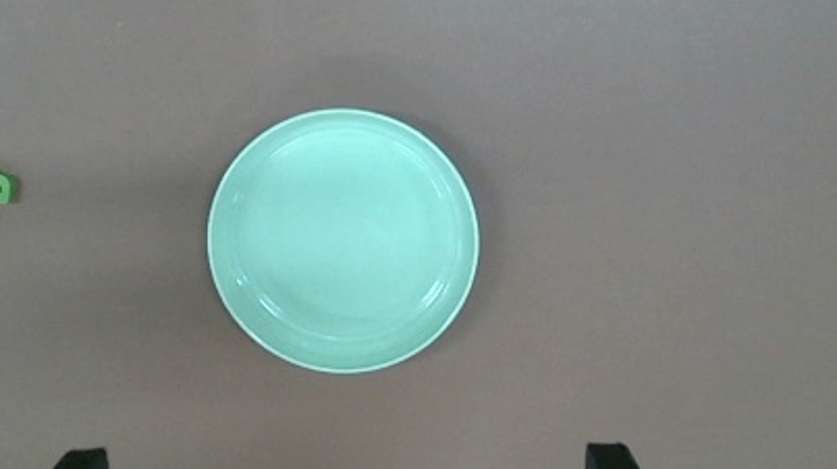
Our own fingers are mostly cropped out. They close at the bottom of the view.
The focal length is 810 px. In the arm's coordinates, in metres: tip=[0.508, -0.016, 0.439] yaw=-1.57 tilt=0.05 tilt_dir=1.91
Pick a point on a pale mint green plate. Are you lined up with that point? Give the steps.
Pale mint green plate: pixel (343, 235)
Where the gripper would land: (407, 170)
Offset right in the image ≈ -0.049 m
Offset up in the image ≈ -0.050 m
Image right, in the arm's axes = (cos(yaw), sin(yaw)) = (cos(-1.57), sin(-1.57)) = (0.001, -1.000)
Image up, in the arm's axes = (-sin(yaw), cos(yaw)) = (1.000, 0.001)
Move = offset right × image right + offset up × image up = -0.049 × (0.001, -1.000) + (-0.050) × (1.000, 0.001) = (-0.050, 0.049) m
Goal = tip + move = (0.508, -0.016) + (-0.050, 0.049) = (0.458, 0.033) m
Length of the move = √((-0.050)² + 0.049²) = 0.070 m
Lined up (within 0.02 m)? 0.070 ≥ 0.02, so no
